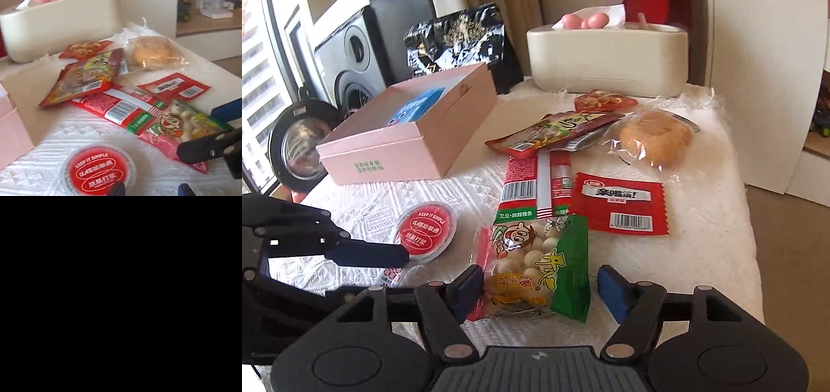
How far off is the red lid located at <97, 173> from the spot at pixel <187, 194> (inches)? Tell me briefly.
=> About 3.4 inches.
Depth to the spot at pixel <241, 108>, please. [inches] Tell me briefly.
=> 8.1 inches or so.
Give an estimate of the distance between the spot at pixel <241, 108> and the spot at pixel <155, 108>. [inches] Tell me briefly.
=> ~3.5 inches
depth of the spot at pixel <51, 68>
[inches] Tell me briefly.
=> About 14.4 inches from the camera.
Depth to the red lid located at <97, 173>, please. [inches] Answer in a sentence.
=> It's roughly 6.9 inches from the lens.
